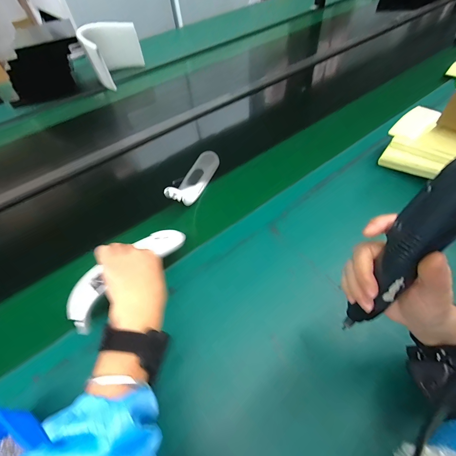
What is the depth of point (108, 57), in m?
0.811
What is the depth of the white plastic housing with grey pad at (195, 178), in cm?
54.9
